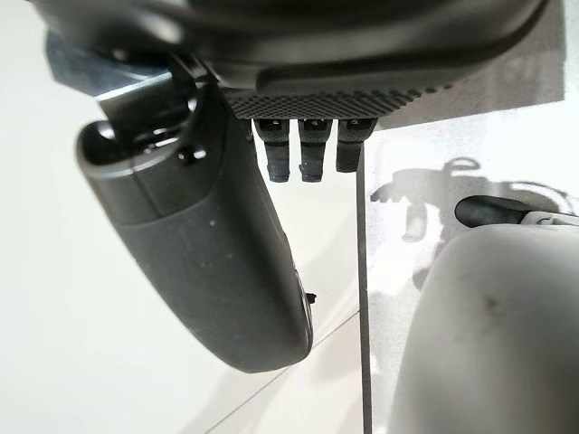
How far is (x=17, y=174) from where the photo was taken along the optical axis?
203 millimetres

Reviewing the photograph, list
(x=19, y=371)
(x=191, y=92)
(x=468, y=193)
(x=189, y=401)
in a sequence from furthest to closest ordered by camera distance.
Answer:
(x=468, y=193) > (x=189, y=401) > (x=19, y=371) > (x=191, y=92)

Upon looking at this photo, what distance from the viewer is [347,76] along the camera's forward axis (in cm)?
6.1

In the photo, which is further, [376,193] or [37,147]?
[376,193]

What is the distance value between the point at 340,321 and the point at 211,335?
1.737 feet

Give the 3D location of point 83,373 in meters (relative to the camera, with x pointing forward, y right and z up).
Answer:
(0.230, -0.171, -0.125)

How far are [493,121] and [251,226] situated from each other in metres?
0.697

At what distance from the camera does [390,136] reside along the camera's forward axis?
26.81 inches

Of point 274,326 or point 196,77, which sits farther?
point 274,326

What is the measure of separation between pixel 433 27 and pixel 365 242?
2.256 feet

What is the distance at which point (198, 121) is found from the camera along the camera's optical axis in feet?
0.173

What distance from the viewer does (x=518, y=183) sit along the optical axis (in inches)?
21.68

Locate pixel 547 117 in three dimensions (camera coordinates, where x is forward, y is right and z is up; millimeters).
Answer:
(518, 505, 211)

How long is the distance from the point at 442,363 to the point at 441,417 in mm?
20

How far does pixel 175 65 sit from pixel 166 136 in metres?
0.013

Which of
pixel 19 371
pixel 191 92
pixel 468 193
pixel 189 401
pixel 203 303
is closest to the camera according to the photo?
pixel 191 92

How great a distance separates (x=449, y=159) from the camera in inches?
24.14

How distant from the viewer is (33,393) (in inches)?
8.00

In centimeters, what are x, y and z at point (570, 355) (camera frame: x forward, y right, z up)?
(9.4, 10.1, -4.6)

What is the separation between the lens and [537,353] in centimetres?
10.0

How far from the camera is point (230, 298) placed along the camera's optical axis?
7.4 cm

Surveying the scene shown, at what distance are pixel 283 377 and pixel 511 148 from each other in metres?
0.622

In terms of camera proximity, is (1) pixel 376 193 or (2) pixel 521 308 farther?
(1) pixel 376 193
